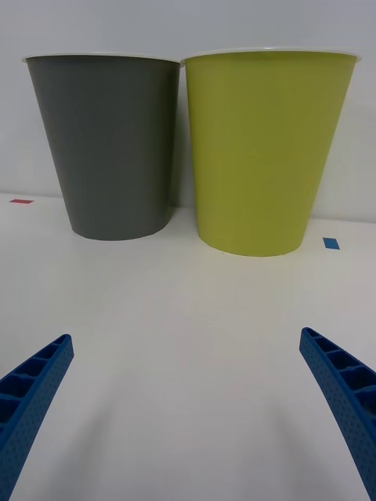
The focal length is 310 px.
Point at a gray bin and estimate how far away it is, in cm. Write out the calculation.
Pixel: (111, 138)
Edges: (102, 55), (102, 239)
Size in pixels = 239 − 55 = 184 px
Physical size ≈ 22.6 cm
Depth = focal length × physical size ÷ size in pixels = 310 × 22.6 ÷ 184 = 38.1 cm
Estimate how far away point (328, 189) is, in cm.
51.1
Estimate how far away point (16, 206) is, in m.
0.57
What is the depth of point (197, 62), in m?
0.32
